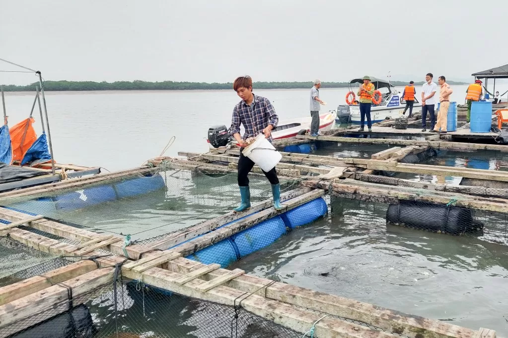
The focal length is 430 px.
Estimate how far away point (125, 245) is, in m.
4.41
